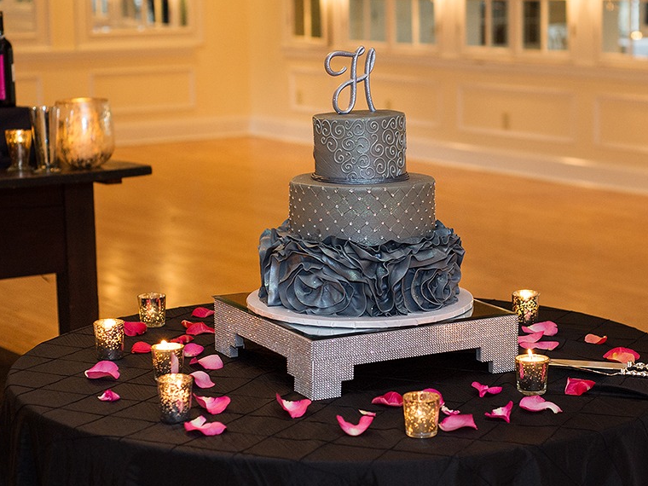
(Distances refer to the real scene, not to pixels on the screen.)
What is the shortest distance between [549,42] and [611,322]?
671 cm

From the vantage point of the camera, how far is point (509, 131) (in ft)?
30.4

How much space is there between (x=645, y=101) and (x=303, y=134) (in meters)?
3.80

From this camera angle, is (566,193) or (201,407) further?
(566,193)

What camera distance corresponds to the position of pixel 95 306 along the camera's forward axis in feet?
12.2

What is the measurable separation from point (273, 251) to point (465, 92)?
25.1 feet

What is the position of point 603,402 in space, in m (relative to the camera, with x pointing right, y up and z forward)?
(0.43, -0.24, 1.94)

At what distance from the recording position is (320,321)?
203 cm

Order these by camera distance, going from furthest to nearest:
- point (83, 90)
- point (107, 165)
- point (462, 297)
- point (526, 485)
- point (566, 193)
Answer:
1. point (83, 90)
2. point (566, 193)
3. point (107, 165)
4. point (462, 297)
5. point (526, 485)

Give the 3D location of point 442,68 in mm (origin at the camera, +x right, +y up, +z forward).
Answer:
(914, 1341, 9757)

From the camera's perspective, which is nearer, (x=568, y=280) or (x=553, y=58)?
(x=568, y=280)

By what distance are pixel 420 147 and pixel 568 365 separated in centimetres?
804

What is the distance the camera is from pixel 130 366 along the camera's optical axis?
2.19m

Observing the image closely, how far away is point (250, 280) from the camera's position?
591 cm

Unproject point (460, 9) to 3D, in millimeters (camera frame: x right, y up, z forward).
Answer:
(1025, 1747, 9501)

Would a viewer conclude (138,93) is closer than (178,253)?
No

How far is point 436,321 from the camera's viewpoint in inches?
80.4

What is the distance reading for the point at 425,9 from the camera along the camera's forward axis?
9.84 meters

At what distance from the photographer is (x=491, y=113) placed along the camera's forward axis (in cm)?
939

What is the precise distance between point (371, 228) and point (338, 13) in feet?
29.1

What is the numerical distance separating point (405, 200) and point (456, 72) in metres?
7.73

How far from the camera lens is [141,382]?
6.88 feet

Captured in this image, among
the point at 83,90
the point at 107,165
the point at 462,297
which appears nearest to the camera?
the point at 462,297
